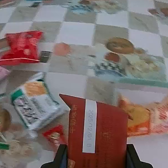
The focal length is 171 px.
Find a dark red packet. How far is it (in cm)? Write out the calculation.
Pixel: (96, 144)
Edge pixels: (67, 145), (126, 147)
Size in the image = sqrt((126 - 67)^2 + (147 - 145)^2) = 59 px
True size ≈ 3.9 cm
Depth = focal length * true size / size in the image = 171 * 3.9 / 59 = 11.3 cm
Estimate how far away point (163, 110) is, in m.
0.204
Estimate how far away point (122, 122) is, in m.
0.114
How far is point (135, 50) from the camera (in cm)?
29.1
